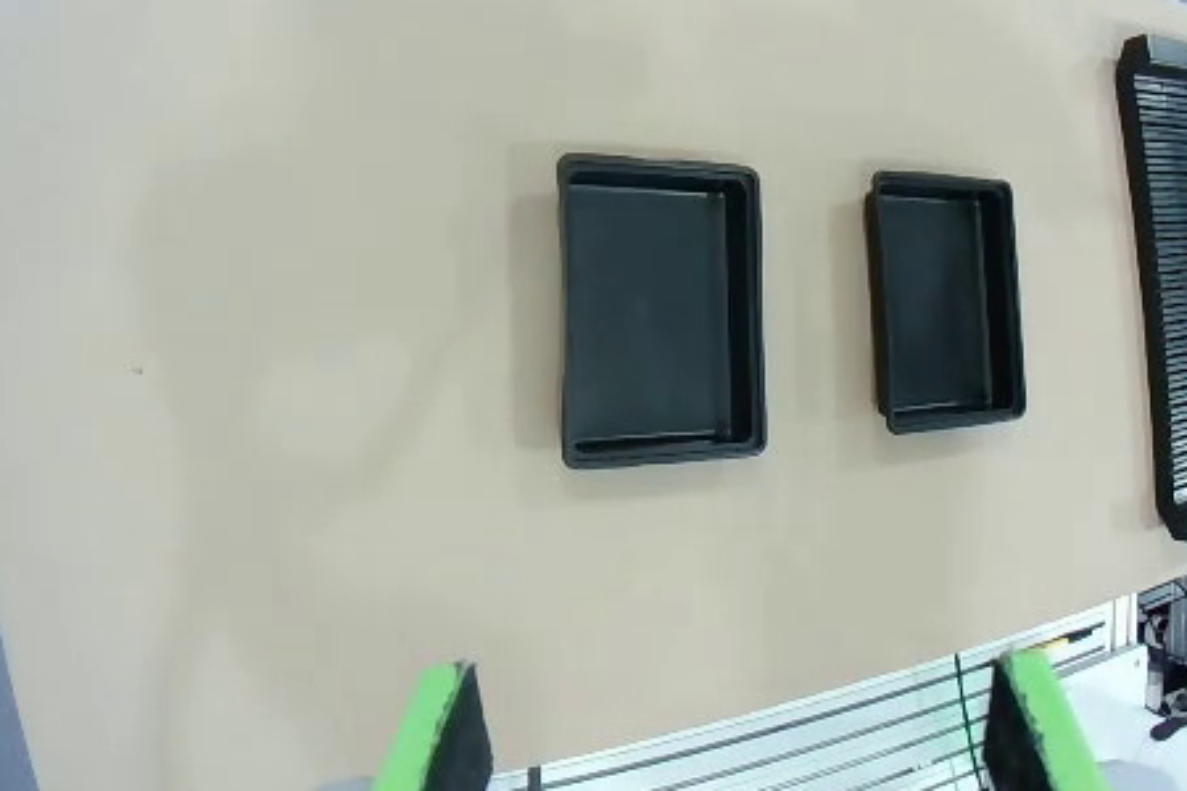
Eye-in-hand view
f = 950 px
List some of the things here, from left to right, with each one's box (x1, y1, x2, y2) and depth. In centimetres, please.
black plastic tray: [559, 156, 765, 469]; 61.7 cm
black plastic tray: [865, 171, 1026, 435]; 72.6 cm

